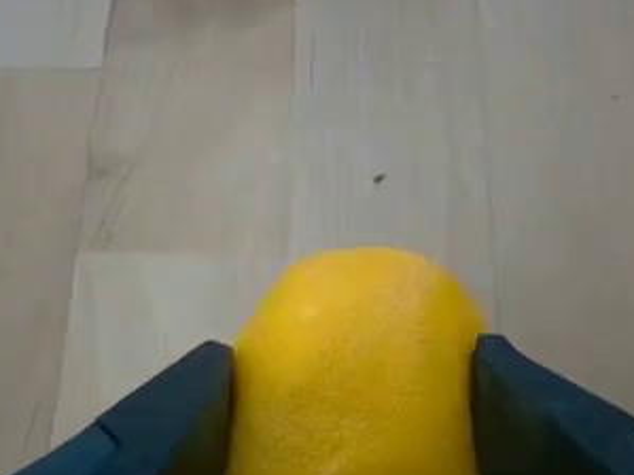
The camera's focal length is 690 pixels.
### Estimate the distance that separates the spot at pixel (594,145) and the yellow lemon at (353,420). (Unit: mm) Digits only.
90

### What's the straight distance from the spot at pixel (427,168) over to the spot at pixel (128,200) (mm)? Digits only.
63

### From where the camera stands, is the yellow lemon at (353,420) or the spot at pixel (522,329) closer?
yellow lemon at (353,420)

### what is distance between the spot at pixel (287,183) and the spot at pixel (554,285)
(Unit: mm) Digits only.
58

### Distance between the spot at pixel (522,329) and the spot at pixel (575,32) please
(Unit: mm) Digits only.
72

### Looking at this photo, what's the depth of the spot at pixel (594,145) (mm)? Digits only.
150

